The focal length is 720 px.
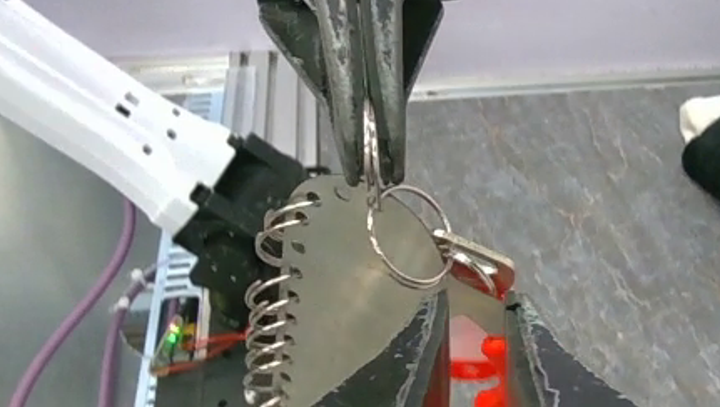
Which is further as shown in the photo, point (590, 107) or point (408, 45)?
point (590, 107)

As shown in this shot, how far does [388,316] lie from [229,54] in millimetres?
651

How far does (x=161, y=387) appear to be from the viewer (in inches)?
21.27

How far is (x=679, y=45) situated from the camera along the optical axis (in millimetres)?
785

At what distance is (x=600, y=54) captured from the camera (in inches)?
31.21

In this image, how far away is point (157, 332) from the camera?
575mm

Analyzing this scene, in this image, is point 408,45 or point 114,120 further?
point 114,120

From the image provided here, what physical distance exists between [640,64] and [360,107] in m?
0.741

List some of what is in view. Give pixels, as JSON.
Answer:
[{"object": "flat silver plate", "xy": [333, 299]}, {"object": "keyring", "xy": [411, 236]}]

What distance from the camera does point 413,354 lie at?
0.107 m

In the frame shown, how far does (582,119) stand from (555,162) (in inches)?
2.71

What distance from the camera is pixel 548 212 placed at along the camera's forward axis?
62.4 centimetres

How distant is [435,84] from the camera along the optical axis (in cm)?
76.2

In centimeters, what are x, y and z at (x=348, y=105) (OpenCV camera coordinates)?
(-0.2, -2.0, 15.3)

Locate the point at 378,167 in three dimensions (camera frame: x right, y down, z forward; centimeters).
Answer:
(0.5, -0.8, 15.5)

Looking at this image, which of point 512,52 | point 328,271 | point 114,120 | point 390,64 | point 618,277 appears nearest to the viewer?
point 390,64

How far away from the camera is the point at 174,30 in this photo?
2.527ft

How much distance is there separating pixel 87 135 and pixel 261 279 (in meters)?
0.130
